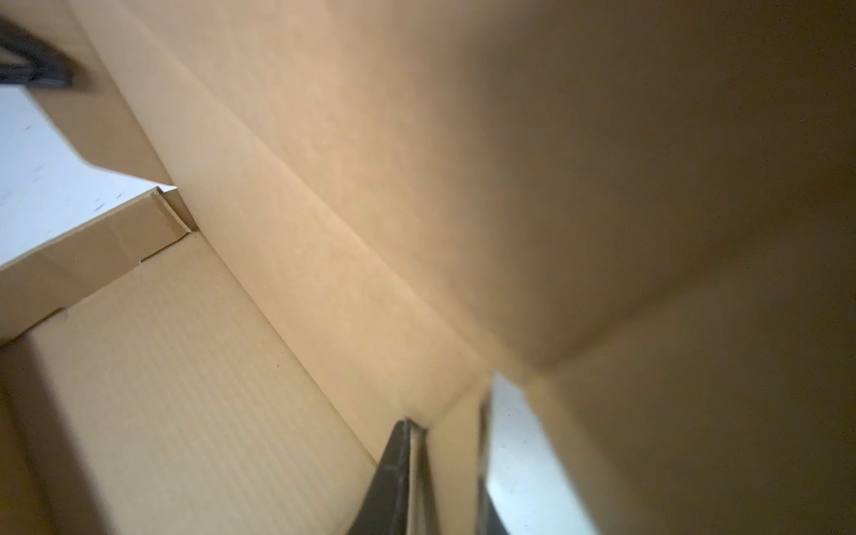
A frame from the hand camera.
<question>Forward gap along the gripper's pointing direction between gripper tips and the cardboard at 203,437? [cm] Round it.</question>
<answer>7</answer>
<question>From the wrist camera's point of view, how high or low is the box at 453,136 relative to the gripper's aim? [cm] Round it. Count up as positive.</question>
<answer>+8</answer>
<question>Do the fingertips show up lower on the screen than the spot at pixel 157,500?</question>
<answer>no</answer>
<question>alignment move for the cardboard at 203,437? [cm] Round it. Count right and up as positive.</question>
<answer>-15, -10</answer>
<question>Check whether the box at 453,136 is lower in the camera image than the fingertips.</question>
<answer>no</answer>
